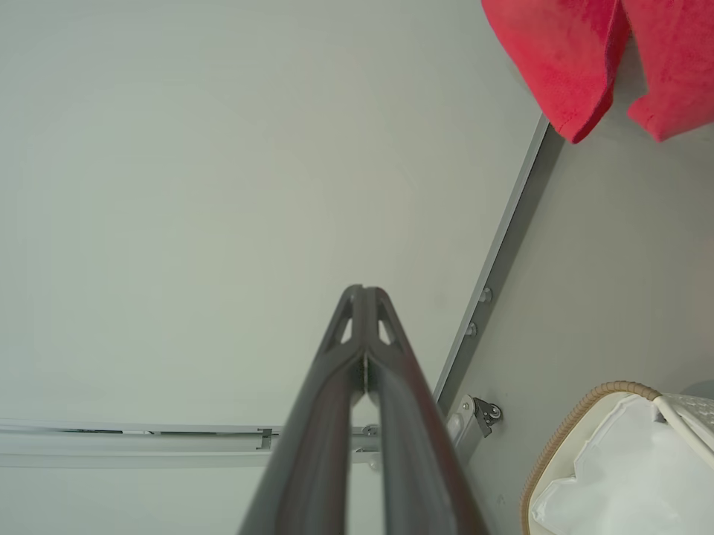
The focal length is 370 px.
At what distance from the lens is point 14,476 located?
2.184 ft

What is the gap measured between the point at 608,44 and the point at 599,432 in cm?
41.3

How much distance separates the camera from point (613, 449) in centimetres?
42.3

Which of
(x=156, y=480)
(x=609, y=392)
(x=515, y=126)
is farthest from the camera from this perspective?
(x=156, y=480)

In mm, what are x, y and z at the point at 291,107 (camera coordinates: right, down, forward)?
(-101, -250, 566)

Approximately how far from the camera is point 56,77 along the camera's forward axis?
49.2 centimetres

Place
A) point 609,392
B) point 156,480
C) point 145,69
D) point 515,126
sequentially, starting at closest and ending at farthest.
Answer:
point 609,392, point 145,69, point 515,126, point 156,480

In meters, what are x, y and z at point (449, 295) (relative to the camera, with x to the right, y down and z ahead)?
(0.197, 0.060, 0.779)

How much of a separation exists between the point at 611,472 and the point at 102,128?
2.730 feet

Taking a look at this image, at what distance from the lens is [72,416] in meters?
0.78

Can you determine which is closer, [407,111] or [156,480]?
[407,111]

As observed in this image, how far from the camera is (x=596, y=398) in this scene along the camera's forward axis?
390 mm

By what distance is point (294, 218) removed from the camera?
25.63 inches

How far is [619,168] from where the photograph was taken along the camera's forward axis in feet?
1.82

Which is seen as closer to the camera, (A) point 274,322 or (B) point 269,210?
(B) point 269,210

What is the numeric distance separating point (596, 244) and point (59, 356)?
1.00m

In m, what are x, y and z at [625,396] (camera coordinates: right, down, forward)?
(0.274, 0.132, 0.369)

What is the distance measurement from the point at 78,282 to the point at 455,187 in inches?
27.57

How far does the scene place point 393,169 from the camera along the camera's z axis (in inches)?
24.96

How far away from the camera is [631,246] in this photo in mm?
525

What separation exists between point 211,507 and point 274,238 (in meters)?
0.52

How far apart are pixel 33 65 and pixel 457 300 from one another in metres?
0.82

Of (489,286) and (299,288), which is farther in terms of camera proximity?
(489,286)
